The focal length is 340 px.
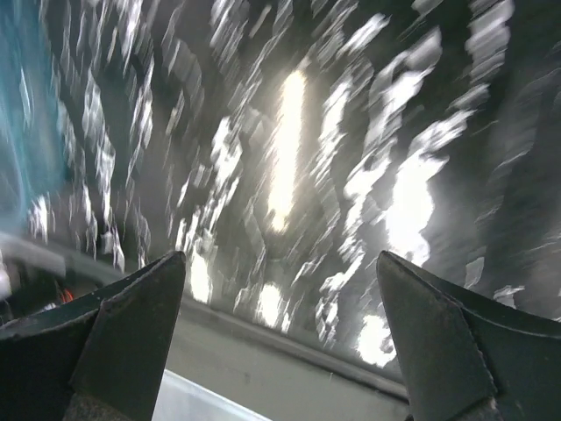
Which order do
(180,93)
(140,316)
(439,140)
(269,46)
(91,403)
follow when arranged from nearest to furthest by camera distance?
(91,403) → (140,316) → (439,140) → (269,46) → (180,93)

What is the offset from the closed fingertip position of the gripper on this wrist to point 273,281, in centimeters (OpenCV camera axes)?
(-1.0, 5.0, 20.6)

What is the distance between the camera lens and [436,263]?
0.926ft

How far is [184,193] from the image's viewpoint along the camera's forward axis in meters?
0.355

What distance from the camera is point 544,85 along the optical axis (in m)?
0.213

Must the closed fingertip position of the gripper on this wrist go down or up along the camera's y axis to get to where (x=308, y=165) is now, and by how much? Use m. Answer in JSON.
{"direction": "up", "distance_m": 0.061}

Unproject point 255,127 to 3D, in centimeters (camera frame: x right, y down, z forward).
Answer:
(-2.5, -7.5, 29.7)

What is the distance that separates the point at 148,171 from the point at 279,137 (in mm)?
157

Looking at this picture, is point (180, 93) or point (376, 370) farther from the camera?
point (376, 370)

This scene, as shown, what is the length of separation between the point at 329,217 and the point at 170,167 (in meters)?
0.169

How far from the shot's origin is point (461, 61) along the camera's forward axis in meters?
0.225

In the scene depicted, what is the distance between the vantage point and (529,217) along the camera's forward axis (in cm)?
24.4

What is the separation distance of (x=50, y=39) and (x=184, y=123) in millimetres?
172

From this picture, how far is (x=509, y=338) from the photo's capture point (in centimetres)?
6.3

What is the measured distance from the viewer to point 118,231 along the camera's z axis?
0.416m

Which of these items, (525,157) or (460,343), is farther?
(525,157)

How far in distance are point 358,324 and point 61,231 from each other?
1.323 feet

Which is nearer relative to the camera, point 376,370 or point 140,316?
point 140,316

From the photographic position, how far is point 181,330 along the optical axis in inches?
17.25

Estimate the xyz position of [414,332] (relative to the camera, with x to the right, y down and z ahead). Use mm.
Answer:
(41, 38, 108)

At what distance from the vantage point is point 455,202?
0.259m

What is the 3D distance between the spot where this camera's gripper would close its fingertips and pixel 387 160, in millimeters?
155

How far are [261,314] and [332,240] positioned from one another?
0.130 m

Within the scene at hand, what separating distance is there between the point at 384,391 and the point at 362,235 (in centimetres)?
18.0

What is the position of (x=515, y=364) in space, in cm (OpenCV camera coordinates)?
(4.2, 2.7, 6.1)

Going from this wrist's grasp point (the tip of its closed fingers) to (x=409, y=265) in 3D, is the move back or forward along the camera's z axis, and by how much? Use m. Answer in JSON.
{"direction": "back", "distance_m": 0.026}

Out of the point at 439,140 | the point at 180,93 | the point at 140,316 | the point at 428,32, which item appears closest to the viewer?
the point at 140,316
